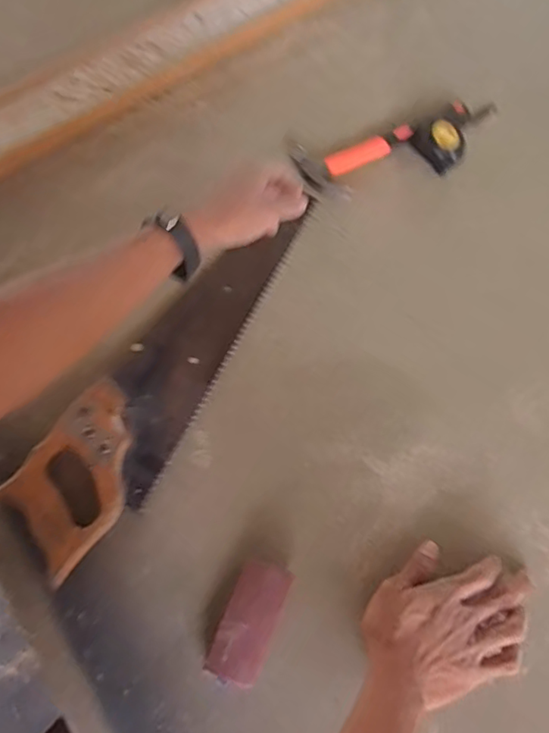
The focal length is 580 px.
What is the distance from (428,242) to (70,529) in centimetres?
54.4

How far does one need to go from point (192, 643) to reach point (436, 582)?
0.786 ft

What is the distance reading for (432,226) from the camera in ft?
2.487

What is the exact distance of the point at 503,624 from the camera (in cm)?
57.8

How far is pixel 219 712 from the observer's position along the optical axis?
1.849 feet

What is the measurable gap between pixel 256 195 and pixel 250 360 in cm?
21.9

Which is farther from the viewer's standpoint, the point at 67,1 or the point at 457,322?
the point at 67,1

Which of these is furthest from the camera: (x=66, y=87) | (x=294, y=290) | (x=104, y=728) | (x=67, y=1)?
(x=67, y=1)

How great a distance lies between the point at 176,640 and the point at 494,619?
298 millimetres

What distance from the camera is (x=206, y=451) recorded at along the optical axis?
25.09 inches

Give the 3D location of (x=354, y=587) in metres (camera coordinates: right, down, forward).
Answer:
(0.076, 0.214, 0.607)

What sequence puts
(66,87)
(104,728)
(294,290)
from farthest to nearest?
(66,87) > (294,290) > (104,728)

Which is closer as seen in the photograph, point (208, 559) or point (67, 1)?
point (208, 559)

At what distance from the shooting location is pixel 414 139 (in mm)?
789

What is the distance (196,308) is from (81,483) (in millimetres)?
236

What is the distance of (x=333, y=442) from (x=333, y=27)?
2.166 feet

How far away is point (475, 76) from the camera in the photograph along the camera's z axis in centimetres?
86.0

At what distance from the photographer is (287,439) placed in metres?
0.654

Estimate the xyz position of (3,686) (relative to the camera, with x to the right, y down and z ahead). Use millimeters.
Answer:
(-572, 665, 1263)

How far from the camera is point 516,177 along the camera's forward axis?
2.617 ft

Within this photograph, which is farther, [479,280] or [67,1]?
[67,1]

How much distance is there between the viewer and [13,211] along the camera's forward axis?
73.8 centimetres

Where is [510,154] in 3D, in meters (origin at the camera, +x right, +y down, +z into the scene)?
(0.332, -0.301, 0.809)
